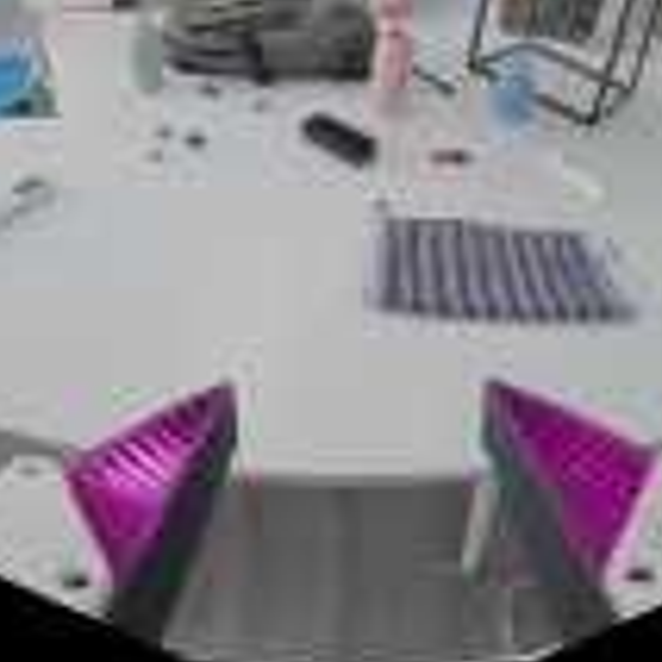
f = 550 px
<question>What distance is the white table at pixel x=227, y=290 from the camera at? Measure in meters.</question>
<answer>0.641 meters</answer>
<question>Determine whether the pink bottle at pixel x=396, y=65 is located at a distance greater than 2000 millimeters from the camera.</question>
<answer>No</answer>
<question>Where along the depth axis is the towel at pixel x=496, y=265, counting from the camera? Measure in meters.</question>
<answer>0.688 meters</answer>
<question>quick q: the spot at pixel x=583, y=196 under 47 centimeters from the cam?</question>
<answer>No</answer>
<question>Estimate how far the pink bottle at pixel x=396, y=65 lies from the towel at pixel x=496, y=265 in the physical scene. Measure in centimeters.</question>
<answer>45.0 centimeters</answer>
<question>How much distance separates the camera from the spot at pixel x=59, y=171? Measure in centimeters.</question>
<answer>76.4 centimeters</answer>
